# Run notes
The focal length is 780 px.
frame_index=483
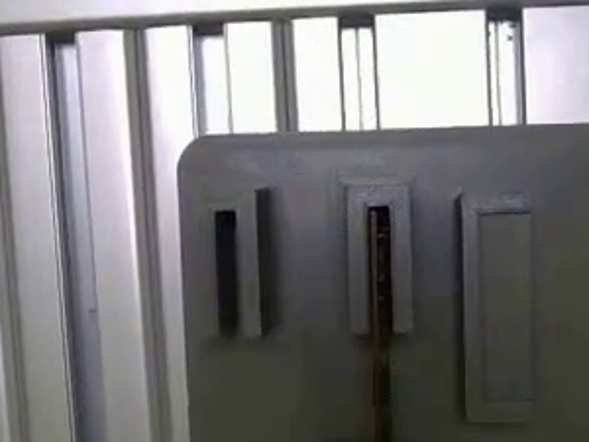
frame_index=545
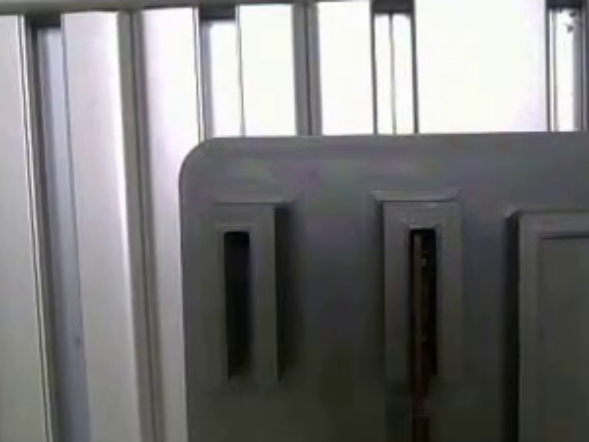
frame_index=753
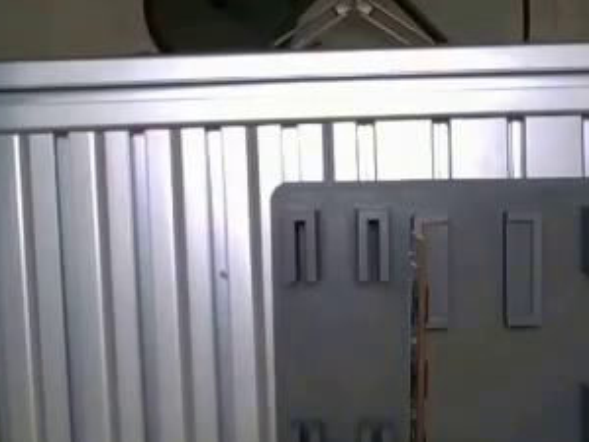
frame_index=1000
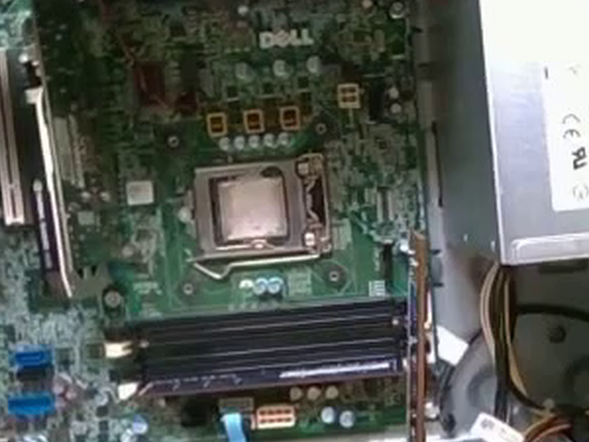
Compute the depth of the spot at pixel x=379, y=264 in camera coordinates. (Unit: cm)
~39.4 cm

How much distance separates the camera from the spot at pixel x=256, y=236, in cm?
~39.4 cm

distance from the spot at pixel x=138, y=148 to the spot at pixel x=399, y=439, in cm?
~20.3 cm

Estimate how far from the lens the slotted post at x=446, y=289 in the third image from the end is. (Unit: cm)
~15.6 cm

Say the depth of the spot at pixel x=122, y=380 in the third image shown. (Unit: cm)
~41.5 cm

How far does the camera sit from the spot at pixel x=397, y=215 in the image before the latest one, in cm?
~39.4 cm

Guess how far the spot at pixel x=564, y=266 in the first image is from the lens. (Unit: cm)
~19.6 cm

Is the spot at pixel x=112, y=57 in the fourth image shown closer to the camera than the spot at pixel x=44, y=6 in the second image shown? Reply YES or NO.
NO

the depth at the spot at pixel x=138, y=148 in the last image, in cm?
~40.3 cm

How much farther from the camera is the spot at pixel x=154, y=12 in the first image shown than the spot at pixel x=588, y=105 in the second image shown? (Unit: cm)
4.2 cm

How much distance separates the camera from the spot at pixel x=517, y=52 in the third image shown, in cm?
~39.9 cm

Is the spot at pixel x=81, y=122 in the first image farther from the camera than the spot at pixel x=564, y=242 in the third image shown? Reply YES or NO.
NO

